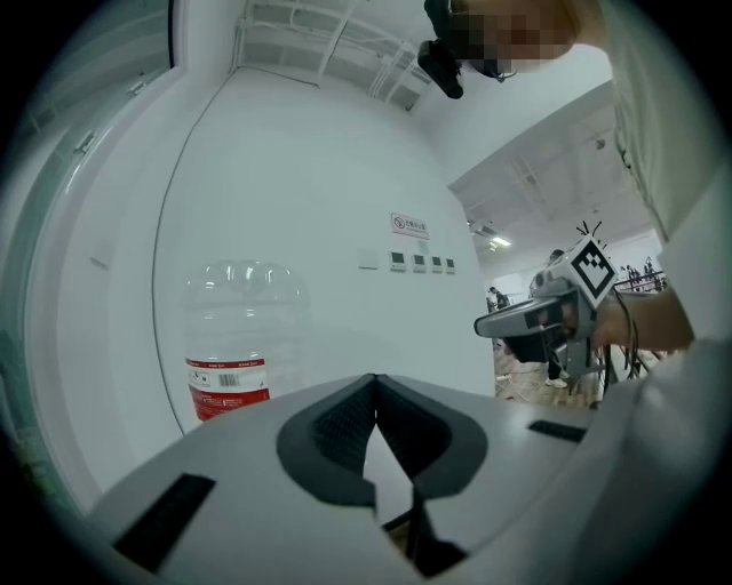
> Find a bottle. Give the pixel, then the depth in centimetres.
235,342, 19.4 cm
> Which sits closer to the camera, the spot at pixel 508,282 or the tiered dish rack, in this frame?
No tiered dish rack in view, so I can't say.
